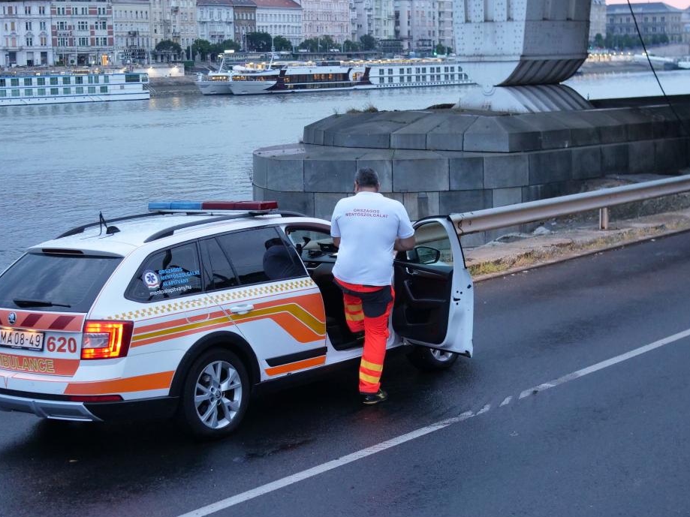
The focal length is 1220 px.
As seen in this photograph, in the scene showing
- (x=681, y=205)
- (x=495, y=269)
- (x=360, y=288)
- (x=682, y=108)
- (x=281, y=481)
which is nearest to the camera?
(x=281, y=481)

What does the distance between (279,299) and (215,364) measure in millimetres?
712

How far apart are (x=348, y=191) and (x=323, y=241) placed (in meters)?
12.3

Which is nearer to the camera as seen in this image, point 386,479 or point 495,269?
point 386,479

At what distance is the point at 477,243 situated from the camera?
810 inches

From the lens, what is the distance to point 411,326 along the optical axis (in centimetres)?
908

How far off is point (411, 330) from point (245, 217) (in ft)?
5.03

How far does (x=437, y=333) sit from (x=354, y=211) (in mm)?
1190

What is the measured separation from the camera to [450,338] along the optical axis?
355 inches

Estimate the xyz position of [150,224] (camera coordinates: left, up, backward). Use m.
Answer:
(1.32, 0.23, -8.26)

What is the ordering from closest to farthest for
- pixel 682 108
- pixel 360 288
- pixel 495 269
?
pixel 360 288 → pixel 495 269 → pixel 682 108

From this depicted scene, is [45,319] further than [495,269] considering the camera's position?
No

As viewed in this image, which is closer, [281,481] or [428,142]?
[281,481]

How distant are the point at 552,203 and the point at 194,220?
356 inches

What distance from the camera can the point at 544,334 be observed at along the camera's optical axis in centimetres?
1095

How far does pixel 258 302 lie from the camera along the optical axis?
8.01m

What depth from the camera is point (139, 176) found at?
43.5 metres

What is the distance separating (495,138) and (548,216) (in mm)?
5859

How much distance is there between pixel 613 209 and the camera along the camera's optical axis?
21.3 m

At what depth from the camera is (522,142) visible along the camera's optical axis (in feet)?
73.0

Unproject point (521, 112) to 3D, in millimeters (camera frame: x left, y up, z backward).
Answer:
(-3506, 2909, -24462)

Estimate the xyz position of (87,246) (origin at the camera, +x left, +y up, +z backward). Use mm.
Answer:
(1630, 76, -7699)

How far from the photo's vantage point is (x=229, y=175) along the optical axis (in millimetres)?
42313
